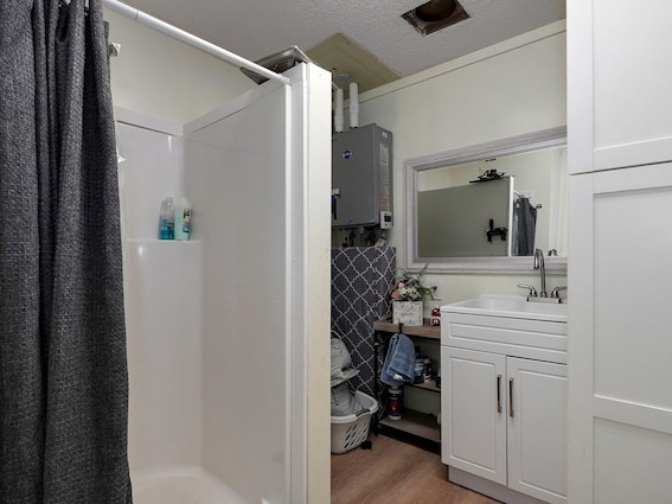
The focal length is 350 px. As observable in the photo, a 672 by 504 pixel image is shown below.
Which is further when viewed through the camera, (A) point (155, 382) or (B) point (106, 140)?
(A) point (155, 382)

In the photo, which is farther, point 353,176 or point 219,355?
point 353,176

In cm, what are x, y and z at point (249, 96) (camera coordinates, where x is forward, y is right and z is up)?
(144, -36, 64)

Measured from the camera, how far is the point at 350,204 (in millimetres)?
2627

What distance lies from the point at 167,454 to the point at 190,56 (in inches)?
88.0

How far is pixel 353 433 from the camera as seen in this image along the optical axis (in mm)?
2205

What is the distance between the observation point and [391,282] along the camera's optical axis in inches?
103

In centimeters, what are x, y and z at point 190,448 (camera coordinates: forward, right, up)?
(177, -74, -99)

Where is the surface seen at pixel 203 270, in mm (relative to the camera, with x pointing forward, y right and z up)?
(1778, -675, -96)

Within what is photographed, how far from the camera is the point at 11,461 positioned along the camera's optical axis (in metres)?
0.62

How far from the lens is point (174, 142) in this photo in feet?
6.27

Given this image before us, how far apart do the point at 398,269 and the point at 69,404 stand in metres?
2.22

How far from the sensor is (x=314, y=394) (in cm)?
124

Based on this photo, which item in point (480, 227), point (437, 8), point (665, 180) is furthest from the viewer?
point (480, 227)

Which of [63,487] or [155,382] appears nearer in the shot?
[63,487]

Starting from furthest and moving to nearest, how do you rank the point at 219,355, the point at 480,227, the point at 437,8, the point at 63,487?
the point at 480,227 → the point at 437,8 → the point at 219,355 → the point at 63,487

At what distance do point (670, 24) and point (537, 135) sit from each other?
3.11ft

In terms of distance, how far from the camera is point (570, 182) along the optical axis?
1.40 m

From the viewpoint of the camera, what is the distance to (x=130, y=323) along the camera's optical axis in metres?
1.68

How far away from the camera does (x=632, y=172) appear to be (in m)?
1.25

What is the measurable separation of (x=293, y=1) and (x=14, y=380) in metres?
2.00

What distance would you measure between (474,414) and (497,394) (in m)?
0.17

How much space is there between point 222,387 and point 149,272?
2.21 ft
